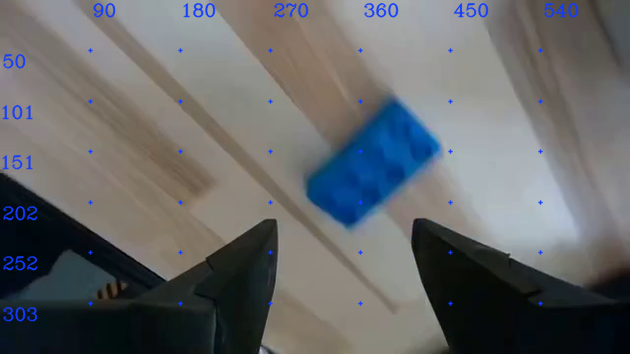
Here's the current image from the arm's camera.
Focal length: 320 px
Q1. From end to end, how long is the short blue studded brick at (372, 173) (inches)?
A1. 2.7

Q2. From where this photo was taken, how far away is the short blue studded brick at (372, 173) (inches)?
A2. 6.4

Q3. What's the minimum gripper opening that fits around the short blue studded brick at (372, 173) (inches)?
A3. 1.4

